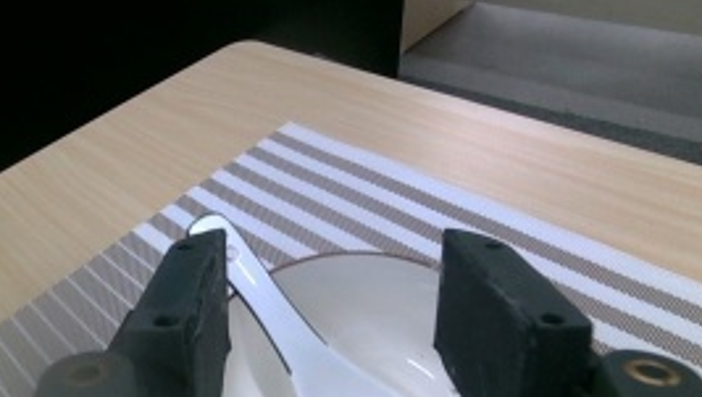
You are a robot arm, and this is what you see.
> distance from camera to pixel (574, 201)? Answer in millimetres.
348 millimetres
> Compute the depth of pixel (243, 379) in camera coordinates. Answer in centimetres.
22.2 centimetres
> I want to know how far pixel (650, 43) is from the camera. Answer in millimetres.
1852 millimetres
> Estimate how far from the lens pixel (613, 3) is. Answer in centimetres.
143.9 centimetres
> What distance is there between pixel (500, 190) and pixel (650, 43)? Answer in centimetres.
175.2 centimetres
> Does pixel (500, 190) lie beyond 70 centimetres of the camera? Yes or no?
No
